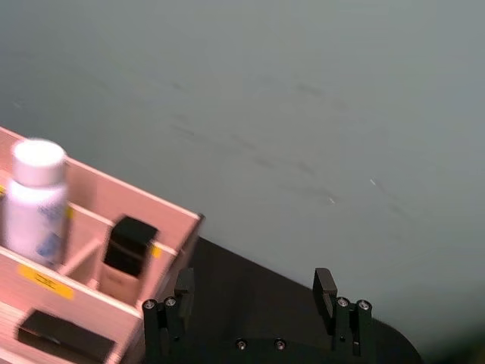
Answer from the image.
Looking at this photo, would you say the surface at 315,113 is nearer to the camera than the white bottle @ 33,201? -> No.
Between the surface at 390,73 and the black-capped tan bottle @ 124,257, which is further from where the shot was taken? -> The surface at 390,73.
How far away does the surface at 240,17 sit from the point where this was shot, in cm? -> 38.4 cm.
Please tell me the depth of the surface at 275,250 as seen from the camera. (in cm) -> 50.3 cm.
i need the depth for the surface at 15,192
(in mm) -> 230 mm.
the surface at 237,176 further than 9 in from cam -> Yes.
